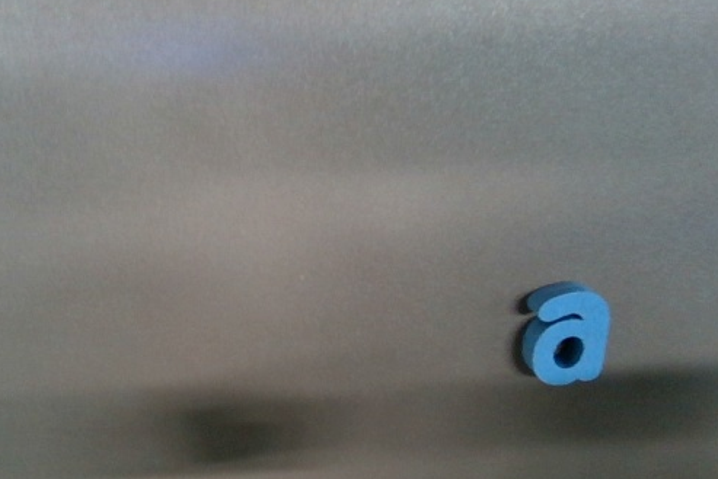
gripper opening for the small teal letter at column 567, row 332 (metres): 0.025
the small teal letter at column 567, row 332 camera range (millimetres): 175
